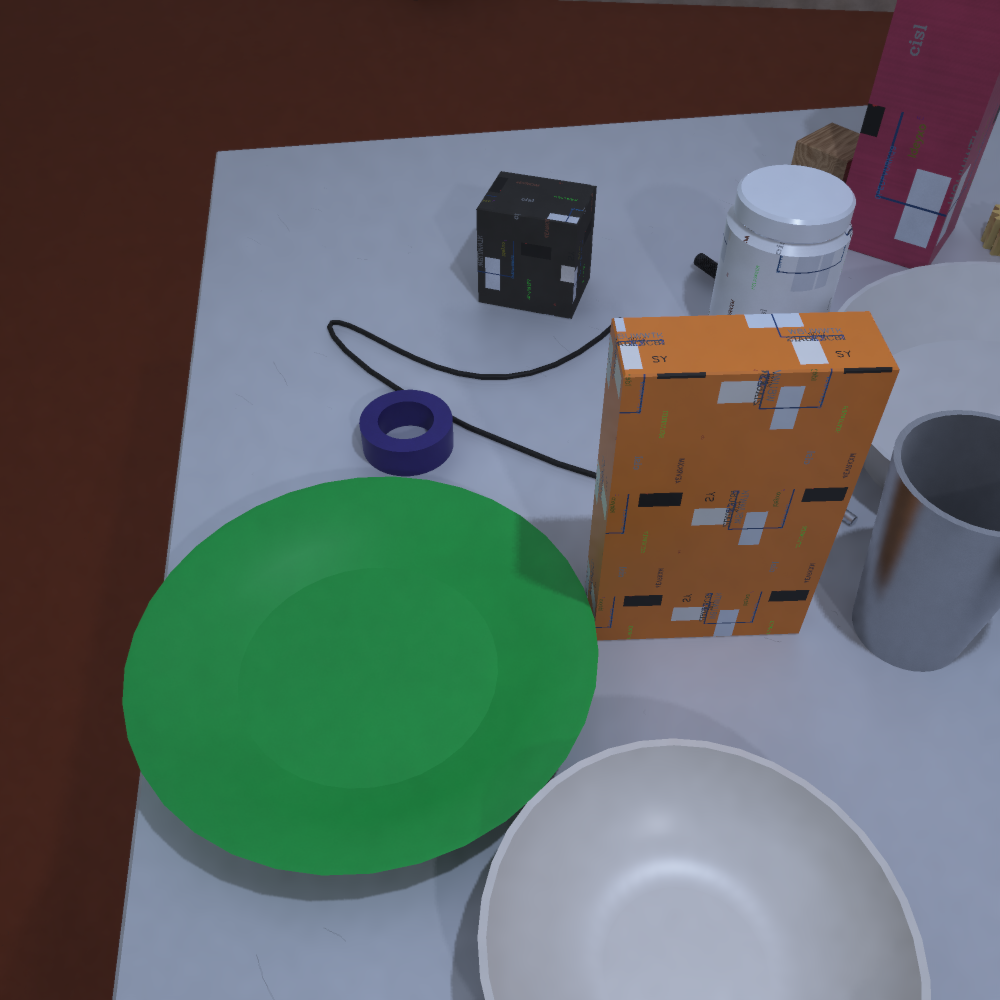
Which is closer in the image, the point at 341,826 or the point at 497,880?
the point at 497,880

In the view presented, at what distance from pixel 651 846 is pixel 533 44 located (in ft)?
8.85

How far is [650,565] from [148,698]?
22.7 centimetres

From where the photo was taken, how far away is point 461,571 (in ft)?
1.58

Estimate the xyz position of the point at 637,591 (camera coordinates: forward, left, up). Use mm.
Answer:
(433, -62, -42)

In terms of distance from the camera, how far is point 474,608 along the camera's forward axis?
0.47 meters

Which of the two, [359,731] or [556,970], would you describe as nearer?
[556,970]

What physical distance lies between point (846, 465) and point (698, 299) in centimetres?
30.2

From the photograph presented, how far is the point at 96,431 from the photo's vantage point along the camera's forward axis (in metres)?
1.59

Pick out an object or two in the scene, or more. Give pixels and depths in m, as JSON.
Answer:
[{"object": "box", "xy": [728, 467], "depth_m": 0.377}]

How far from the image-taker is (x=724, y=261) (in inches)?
22.28

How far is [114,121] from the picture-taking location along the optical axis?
2363 millimetres

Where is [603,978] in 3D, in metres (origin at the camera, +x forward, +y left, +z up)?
(0.353, -0.038, -0.177)

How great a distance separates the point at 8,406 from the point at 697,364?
1579 millimetres

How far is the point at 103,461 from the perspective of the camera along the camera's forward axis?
1.54 metres

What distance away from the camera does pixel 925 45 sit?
58.6 cm

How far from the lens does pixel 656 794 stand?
386 millimetres

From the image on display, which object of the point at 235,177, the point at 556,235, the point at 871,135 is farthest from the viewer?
the point at 235,177
